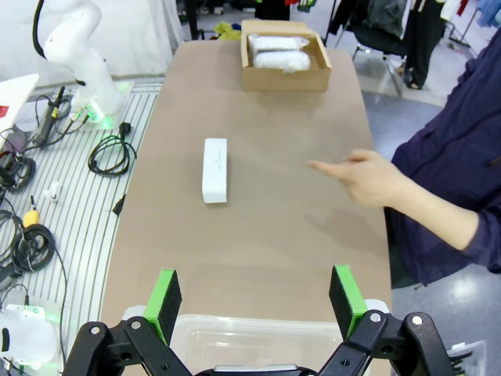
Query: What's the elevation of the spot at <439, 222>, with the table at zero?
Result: About 20 cm
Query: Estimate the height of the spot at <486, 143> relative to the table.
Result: About 25 cm
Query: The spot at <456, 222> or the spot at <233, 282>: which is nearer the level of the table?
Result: The spot at <233, 282>
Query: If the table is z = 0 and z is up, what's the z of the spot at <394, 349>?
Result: About 45 cm
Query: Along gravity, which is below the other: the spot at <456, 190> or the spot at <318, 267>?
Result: The spot at <318, 267>
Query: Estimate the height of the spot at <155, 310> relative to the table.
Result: About 44 cm
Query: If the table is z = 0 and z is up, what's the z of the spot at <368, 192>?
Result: About 20 cm
